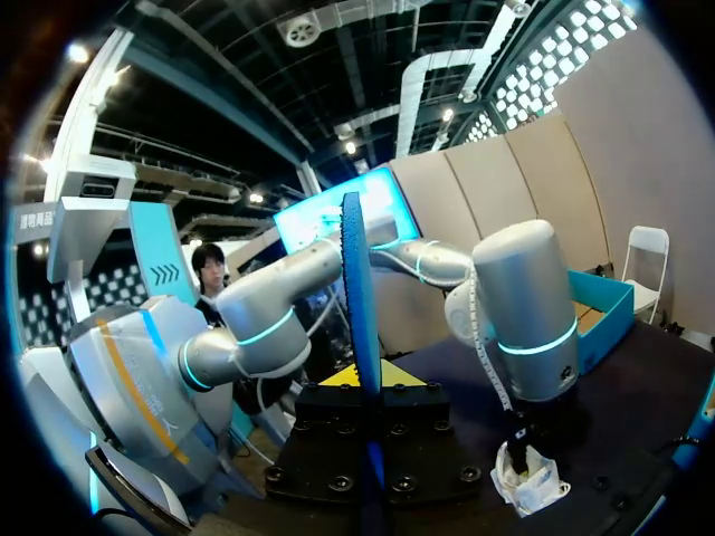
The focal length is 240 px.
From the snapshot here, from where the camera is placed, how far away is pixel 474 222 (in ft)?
7.081

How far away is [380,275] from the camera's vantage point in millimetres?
2053

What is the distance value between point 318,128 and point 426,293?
4.865 meters

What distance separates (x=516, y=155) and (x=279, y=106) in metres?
4.193

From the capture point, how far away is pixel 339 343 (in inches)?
91.90

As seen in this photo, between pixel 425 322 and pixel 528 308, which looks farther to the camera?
pixel 425 322

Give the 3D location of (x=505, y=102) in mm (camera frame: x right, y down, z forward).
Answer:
(2999, -3927, 3632)

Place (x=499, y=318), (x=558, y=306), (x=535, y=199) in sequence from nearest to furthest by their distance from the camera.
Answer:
(x=558, y=306)
(x=499, y=318)
(x=535, y=199)

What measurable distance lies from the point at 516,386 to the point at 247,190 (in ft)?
21.391

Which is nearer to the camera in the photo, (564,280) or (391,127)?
(564,280)

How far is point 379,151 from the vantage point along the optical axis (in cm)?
614.6

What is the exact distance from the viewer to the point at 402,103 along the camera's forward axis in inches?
154.75

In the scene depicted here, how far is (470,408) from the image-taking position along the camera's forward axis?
1.783 ft

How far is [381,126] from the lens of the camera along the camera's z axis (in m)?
5.190

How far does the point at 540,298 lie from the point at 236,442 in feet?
9.025

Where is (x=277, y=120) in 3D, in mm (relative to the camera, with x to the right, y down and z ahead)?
(-1953, -3153, 3744)

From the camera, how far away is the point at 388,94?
13.445 ft

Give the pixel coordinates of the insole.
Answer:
(358, 303)
